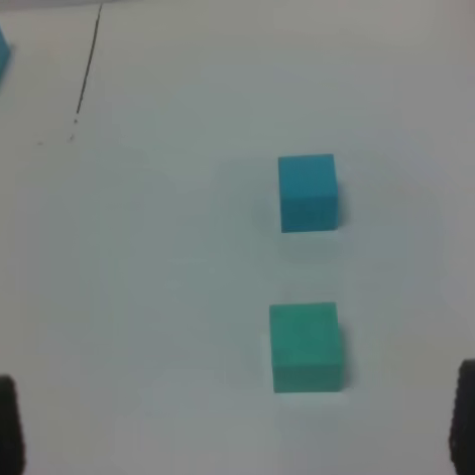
Aligning the TCP with the blue block at (306, 176) requires a shift to the right.
Projected onto the approach axis, the distance from the fingertips to the blue block at (306, 176) comes to 271 mm.
